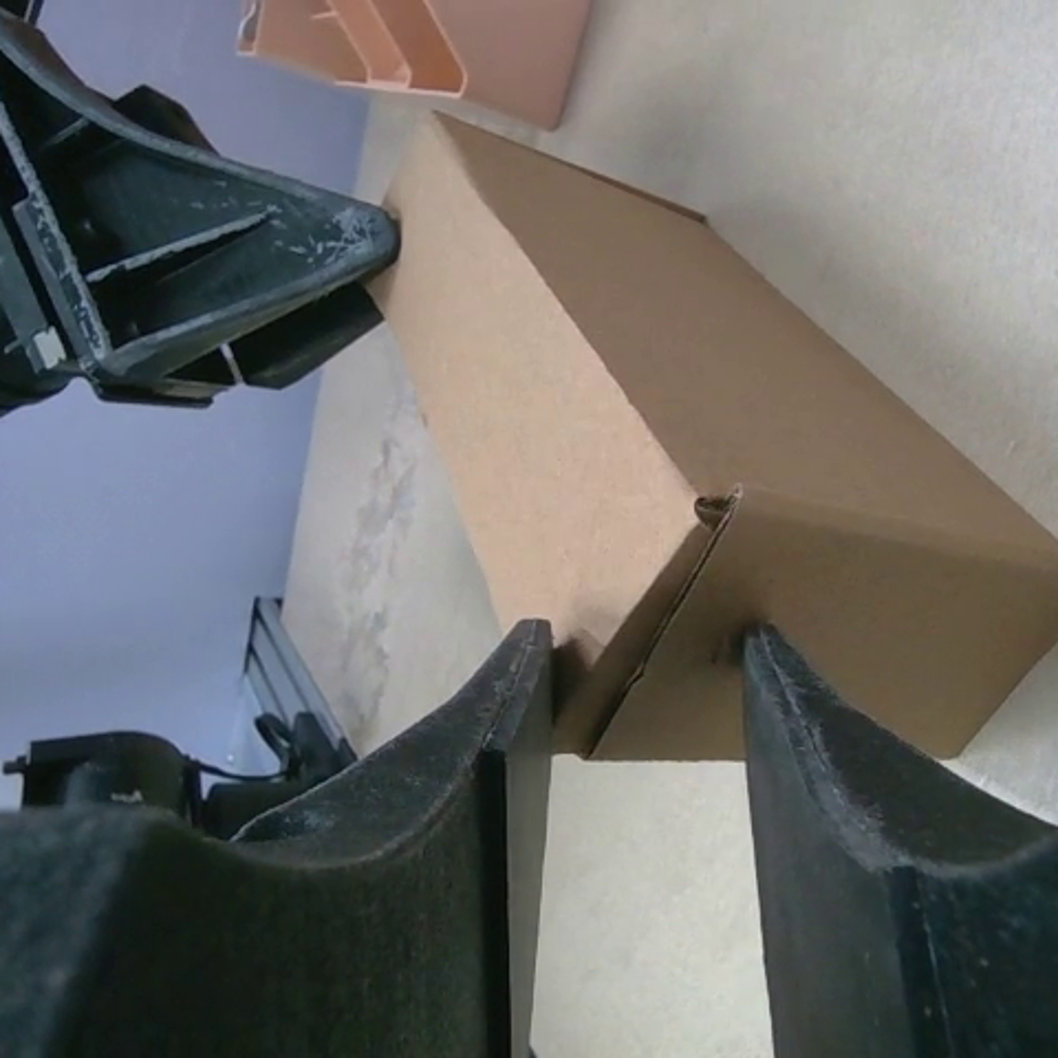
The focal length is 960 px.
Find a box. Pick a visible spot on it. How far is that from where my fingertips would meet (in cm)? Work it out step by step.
Where the fingertips would meet: pixel (653, 642), depth ≈ 15.0 cm
Box: pixel (706, 486), depth ≈ 13.2 cm
Forward = object depth − fingertip depth = 13.2 − 15.0 = -1.8 cm
Right of the fingertips ≈ 0.7 cm
Down from the fingertips ≈ -2.3 cm
Distance = √(forward² + right² + down²) = √((-1.8)² + 0.7² + (-2.3)²) = 3.0 cm
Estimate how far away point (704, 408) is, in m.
0.157
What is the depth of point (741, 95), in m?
0.288
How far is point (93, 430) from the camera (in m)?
0.668
